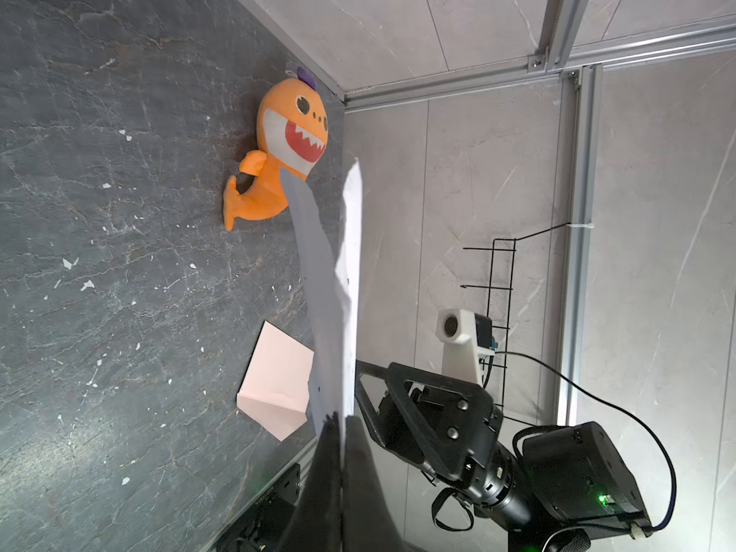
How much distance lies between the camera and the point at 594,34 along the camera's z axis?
0.54 m

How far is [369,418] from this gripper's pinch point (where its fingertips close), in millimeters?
182

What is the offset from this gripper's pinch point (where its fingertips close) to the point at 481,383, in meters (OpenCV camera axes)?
(0.110, 0.044, 0.197)

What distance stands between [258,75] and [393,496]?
35.72 inches

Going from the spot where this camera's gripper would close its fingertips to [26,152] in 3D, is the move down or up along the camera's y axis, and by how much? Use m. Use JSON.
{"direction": "up", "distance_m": 0.139}

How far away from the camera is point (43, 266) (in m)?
0.24

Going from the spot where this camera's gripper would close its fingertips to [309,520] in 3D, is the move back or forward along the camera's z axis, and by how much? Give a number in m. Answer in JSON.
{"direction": "back", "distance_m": 0.036}

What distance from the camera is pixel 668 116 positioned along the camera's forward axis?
562mm

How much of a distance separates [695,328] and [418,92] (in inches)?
25.69

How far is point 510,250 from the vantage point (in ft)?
2.19

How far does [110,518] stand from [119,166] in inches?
13.31

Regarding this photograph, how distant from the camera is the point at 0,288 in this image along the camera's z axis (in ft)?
0.70

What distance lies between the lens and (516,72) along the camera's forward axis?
2.032ft

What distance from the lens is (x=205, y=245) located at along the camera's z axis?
1.262 feet

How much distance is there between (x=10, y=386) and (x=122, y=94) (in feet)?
0.85

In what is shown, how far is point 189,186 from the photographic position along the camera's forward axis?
356mm

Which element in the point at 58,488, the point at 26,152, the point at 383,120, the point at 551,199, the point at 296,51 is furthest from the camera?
the point at 383,120

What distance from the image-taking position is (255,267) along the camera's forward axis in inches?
18.70

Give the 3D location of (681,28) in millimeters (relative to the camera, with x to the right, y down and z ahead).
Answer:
(497, -370, 522)

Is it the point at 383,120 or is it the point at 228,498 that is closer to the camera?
the point at 228,498

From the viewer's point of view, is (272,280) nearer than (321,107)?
No

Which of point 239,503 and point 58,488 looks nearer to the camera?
point 58,488

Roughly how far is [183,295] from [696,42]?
85.3cm

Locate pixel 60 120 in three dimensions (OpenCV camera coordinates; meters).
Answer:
(-0.264, -0.125, 0.237)

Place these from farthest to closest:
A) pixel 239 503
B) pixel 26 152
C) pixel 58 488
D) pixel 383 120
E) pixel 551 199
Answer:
pixel 383 120 → pixel 551 199 → pixel 239 503 → pixel 58 488 → pixel 26 152

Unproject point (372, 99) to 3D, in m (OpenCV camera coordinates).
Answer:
(0.008, -0.403, 0.737)

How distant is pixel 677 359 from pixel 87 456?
33.53 inches
